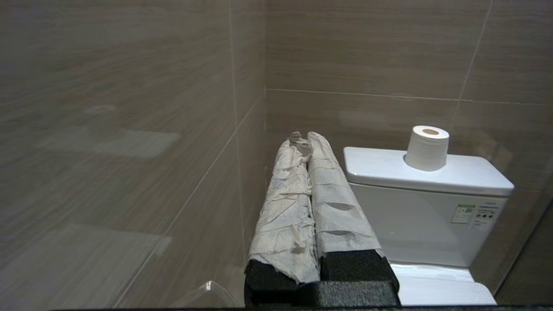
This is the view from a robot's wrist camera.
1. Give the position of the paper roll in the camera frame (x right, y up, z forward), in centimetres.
(38.9, 3.2, 72.0)
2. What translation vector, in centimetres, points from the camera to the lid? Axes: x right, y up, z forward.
(50.1, -3.8, 72.1)
